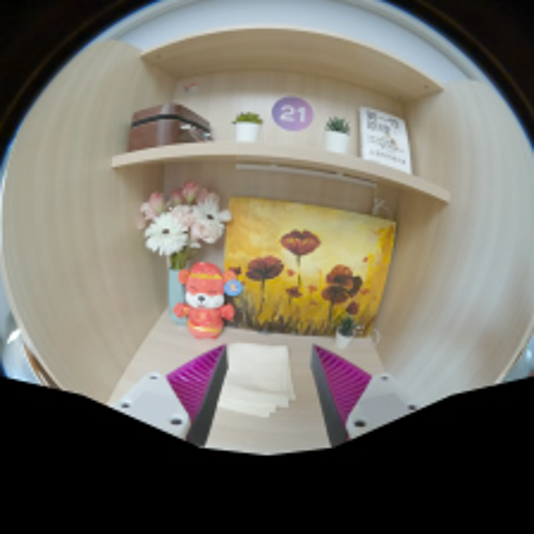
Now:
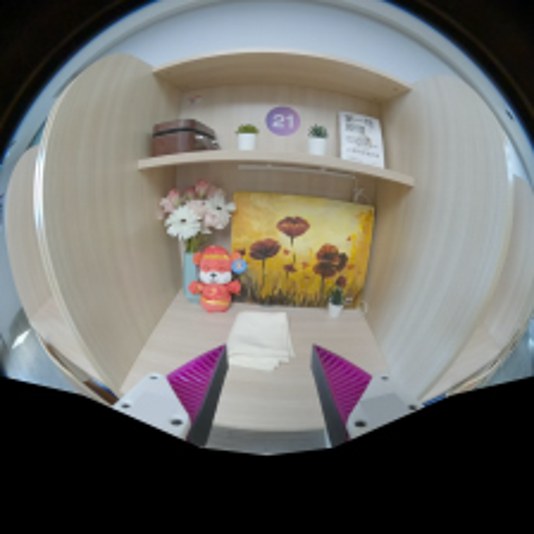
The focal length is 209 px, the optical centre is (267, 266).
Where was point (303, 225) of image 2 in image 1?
[313, 241]
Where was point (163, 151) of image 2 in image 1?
[140, 144]
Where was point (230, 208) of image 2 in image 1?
[223, 217]
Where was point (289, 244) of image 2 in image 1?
[295, 263]
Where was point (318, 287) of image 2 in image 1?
[325, 314]
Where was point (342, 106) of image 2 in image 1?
[362, 101]
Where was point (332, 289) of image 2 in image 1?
[342, 317]
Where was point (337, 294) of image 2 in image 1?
[347, 323]
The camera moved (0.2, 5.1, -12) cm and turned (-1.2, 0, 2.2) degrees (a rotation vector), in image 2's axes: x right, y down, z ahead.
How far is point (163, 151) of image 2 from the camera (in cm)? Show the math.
Same point in image 1: (140, 144)
Lens distortion: too large to triangulate
Depth by eye: about 41.1 cm
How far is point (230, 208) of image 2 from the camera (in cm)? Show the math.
Same point in image 1: (223, 217)
Lens distortion: small
With the camera's turn undone = (223, 217) rotated by (1.2, 0, -2.2) degrees = (221, 214)
Parallax in x = 221 - 230 = -9 px, too small to triangulate
Depth by eye: about 64.1 cm
